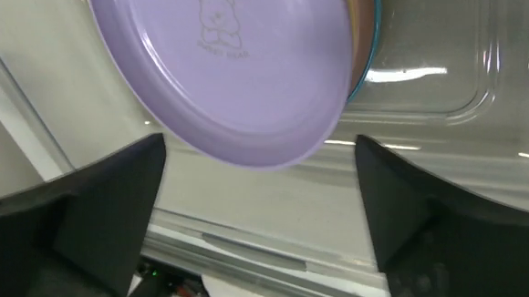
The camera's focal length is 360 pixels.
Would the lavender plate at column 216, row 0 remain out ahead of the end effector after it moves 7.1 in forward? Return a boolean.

false

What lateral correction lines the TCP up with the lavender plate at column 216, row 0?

Estimate: 1.1 in left.

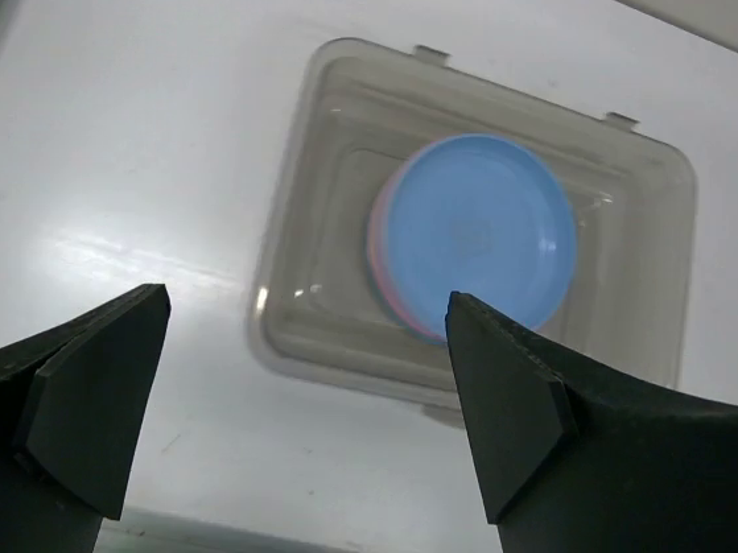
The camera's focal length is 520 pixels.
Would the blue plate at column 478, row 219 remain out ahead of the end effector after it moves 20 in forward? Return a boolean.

false

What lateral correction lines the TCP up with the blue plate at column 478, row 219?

Estimate: 6.0 in right.

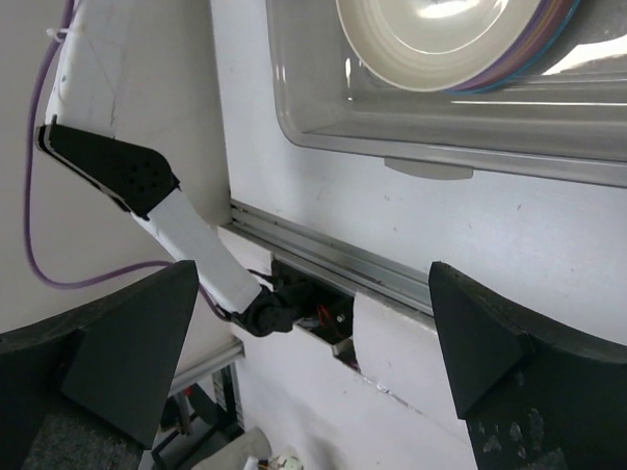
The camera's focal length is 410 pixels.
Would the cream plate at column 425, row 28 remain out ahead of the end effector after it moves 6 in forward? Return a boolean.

true

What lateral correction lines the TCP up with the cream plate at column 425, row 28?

Estimate: 3.5 in right.

